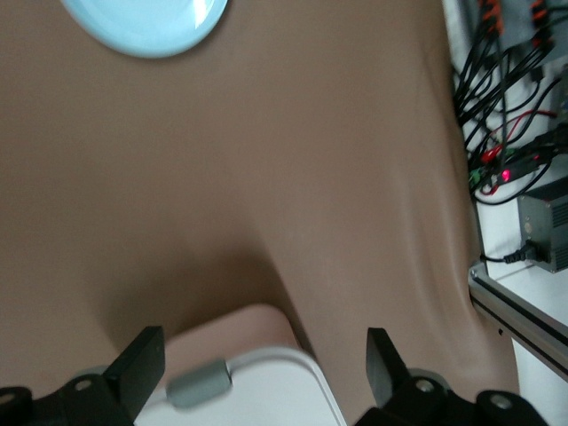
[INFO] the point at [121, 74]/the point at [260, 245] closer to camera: the point at [121, 74]
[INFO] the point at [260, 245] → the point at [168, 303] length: 0.154 m
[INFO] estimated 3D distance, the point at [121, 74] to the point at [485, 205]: 0.522 m
